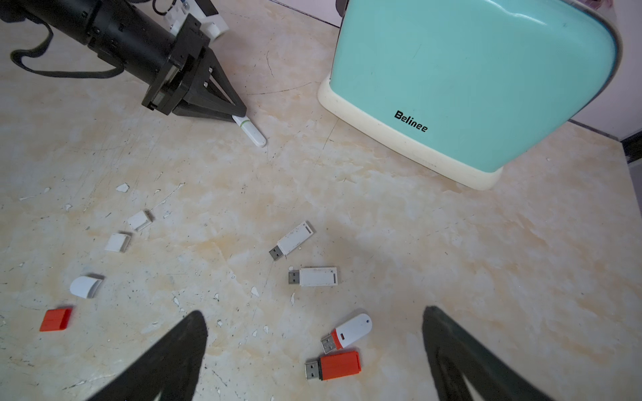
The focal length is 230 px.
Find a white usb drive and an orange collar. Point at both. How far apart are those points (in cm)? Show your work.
White usb drive: at (249, 131), depth ~ 31.3 cm
Orange collar: at (336, 340), depth ~ 22.4 cm
Offset across the image ~ 24.4 cm
Depth offset = 31.3 - 22.4 = 8.9 cm
Distance = sqrt(offset across the image**2 + depth offset**2) = sqrt(24.4**2 + 8.9**2) = 26.0 cm
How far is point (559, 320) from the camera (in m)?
0.26
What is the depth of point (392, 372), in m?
0.22
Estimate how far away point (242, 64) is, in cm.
38.0
